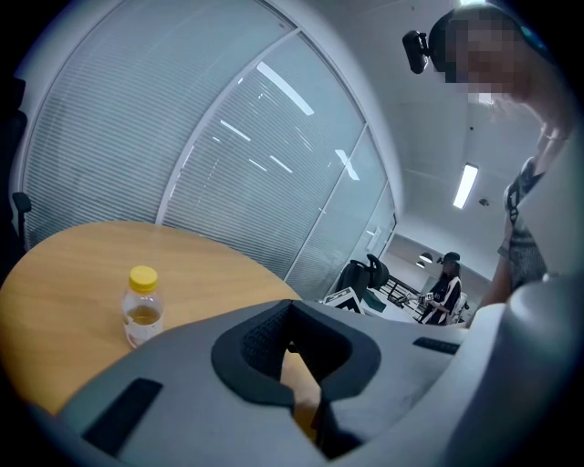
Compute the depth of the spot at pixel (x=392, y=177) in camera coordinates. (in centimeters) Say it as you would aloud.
one hundred ninety-six centimetres
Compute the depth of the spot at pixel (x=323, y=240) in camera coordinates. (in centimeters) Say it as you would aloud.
one hundred forty-six centimetres
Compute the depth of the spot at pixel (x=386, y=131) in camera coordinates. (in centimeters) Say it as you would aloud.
one hundred forty-five centimetres
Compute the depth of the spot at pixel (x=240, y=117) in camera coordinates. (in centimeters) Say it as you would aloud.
sixty-one centimetres
